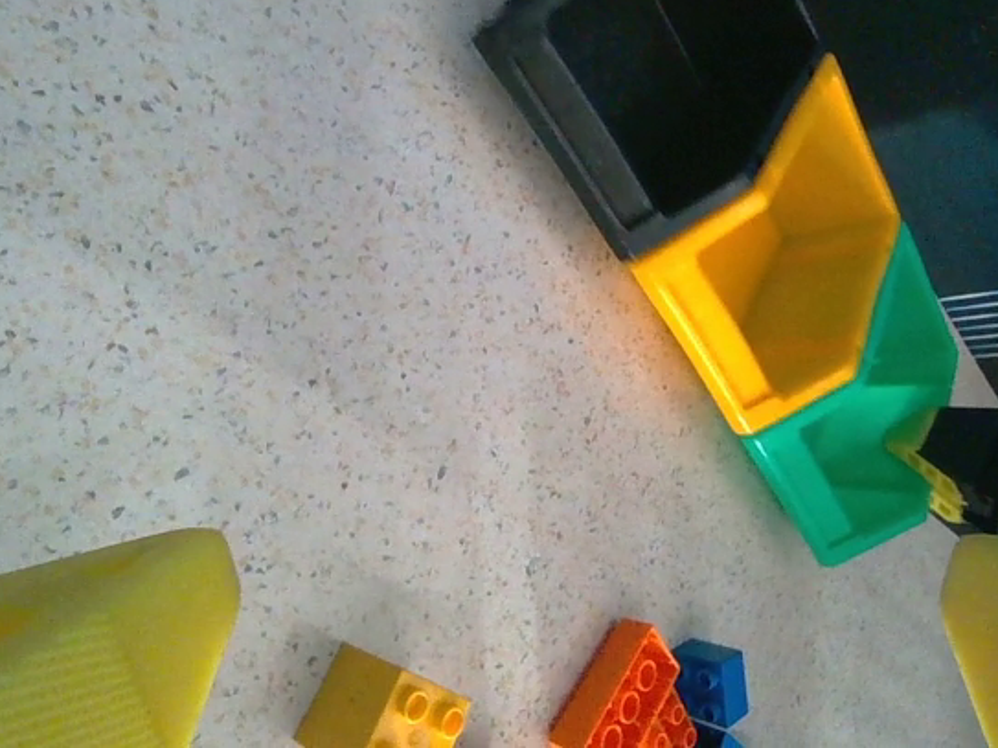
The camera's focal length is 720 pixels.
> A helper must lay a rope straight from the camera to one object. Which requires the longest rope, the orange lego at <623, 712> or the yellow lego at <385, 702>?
The orange lego.
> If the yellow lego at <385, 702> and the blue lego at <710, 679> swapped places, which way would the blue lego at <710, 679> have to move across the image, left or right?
Left.
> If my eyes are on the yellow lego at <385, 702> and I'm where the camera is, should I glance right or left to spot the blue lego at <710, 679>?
Right.
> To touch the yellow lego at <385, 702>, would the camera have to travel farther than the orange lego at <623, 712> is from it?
No.
